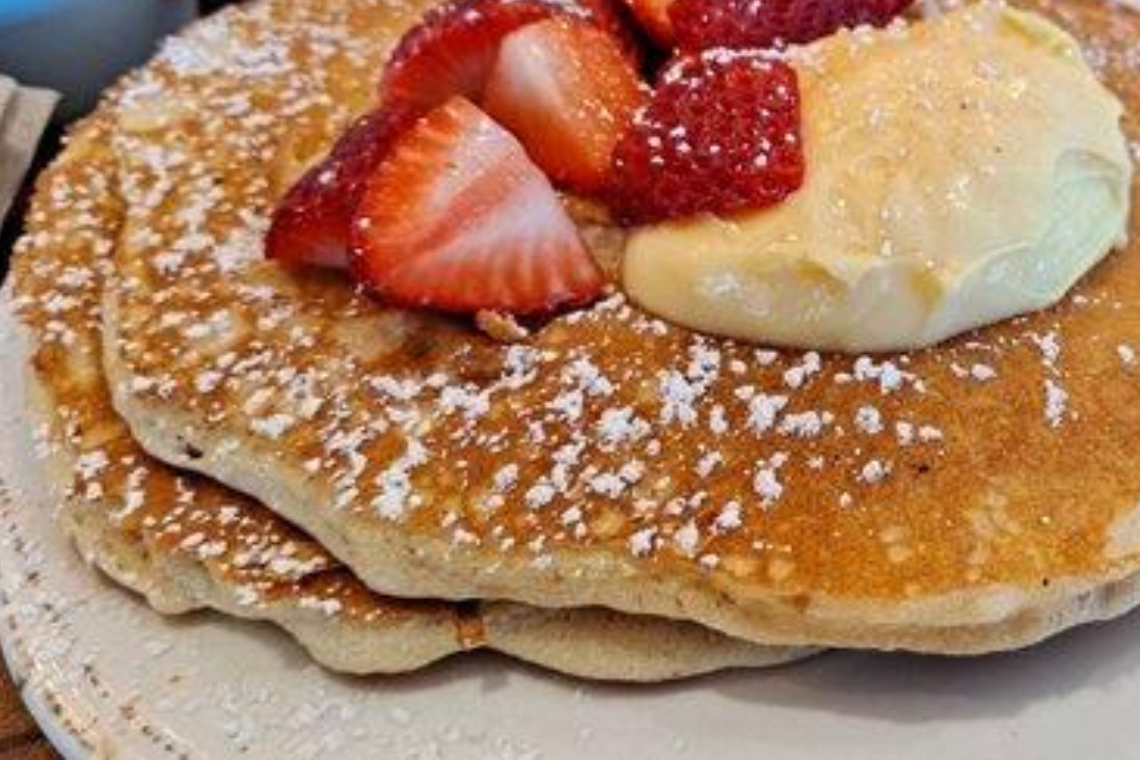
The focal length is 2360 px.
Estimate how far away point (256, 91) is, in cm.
42.6
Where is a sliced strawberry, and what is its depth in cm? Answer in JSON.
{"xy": [468, 222], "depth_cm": 37.3}
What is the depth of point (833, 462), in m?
0.355
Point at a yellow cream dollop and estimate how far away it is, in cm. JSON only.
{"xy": [911, 191], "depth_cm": 37.4}
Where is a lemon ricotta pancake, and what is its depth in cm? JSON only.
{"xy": [767, 428], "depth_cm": 35.9}
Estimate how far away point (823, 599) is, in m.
0.339
